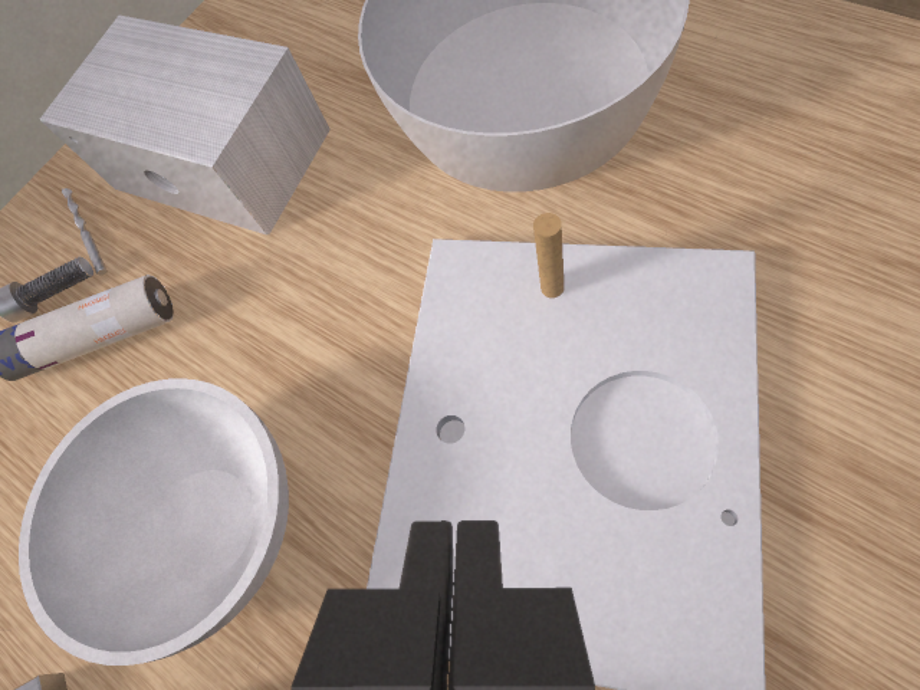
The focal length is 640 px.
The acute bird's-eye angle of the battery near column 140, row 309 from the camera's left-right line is 18°.
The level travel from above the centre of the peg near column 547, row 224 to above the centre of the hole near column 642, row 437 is 6.4 centimeters.
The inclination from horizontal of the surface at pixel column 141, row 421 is 67°.
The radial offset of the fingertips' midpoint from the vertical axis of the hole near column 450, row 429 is 5.0 centimeters.
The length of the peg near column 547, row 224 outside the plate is 4.2 centimeters.
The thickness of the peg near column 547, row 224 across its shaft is 0.9 centimeters.
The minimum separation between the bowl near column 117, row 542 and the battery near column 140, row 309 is 4.4 centimeters.
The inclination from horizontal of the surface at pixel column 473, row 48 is 0°.
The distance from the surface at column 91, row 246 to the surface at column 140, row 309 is 6.2 centimeters.
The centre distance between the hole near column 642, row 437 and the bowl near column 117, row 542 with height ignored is 15.8 centimeters.
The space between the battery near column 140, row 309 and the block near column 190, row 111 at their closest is 3.7 centimeters.
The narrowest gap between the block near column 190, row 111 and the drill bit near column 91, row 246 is 1.8 centimeters.
